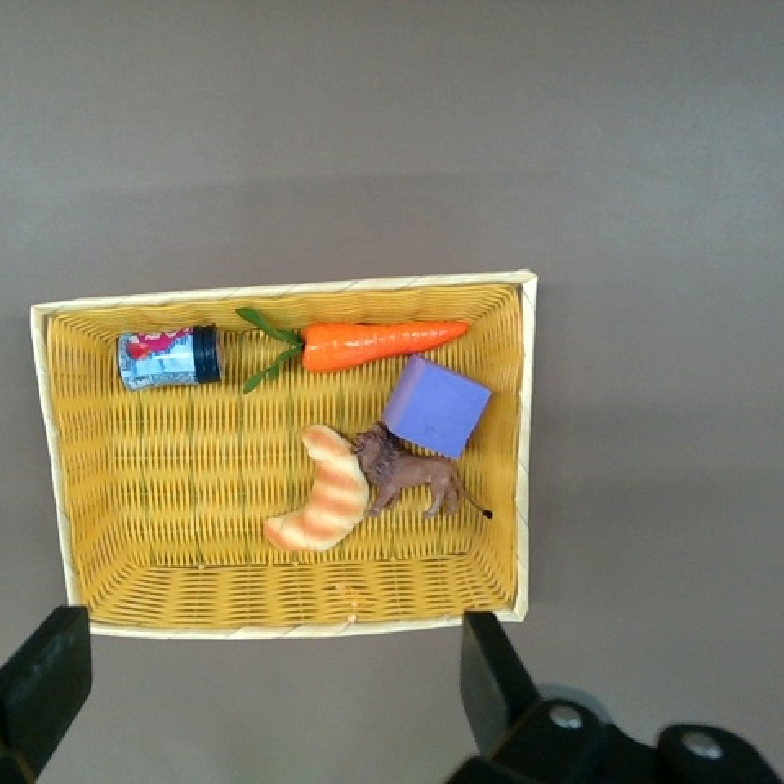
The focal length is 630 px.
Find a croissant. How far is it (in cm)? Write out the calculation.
Location: (340, 494)
Edge pixels: (301, 549), (346, 441)
Size in pixels = sqrt((346 - 301)**2 + (549 - 441)**2) = 117 px
True size ~ 10.4 cm
Depth = focal length * true size / size in pixels = 630 * 10.4 / 117 = 56.0 cm
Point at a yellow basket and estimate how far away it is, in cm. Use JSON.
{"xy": [169, 474], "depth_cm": 56.9}
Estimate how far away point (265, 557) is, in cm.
58.4
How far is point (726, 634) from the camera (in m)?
0.592
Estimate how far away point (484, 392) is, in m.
0.489
